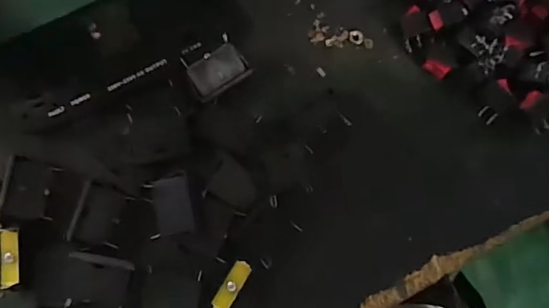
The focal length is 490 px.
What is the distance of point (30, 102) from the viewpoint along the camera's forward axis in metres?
0.283

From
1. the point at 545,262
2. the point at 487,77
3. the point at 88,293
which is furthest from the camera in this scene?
the point at 545,262

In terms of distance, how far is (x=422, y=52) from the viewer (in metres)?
0.302

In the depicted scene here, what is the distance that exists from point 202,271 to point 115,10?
168 millimetres

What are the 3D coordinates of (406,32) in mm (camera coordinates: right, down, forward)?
(82, -75, 303)

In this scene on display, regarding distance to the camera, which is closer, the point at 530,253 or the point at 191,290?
the point at 191,290

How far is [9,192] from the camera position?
275mm

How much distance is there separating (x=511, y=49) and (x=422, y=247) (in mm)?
132

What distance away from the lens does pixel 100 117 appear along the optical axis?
28.4 cm

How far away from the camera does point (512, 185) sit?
0.982ft

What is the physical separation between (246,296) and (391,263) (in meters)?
0.087

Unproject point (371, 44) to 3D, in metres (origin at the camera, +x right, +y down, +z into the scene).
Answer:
(0.061, -0.069, 0.309)

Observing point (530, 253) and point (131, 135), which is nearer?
point (131, 135)

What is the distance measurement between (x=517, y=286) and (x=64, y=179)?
99.3 cm

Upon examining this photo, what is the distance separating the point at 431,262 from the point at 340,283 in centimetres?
5.7

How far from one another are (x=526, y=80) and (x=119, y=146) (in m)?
0.244

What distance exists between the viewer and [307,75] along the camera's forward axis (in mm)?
303

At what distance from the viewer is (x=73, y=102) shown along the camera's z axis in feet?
0.934

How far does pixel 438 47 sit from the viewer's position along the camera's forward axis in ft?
0.981

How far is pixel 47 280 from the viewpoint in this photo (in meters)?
0.267

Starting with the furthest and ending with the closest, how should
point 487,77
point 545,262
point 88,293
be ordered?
point 545,262 → point 487,77 → point 88,293

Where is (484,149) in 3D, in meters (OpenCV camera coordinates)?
(0.129, -0.003, 0.300)

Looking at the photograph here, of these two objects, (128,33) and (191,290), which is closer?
(191,290)
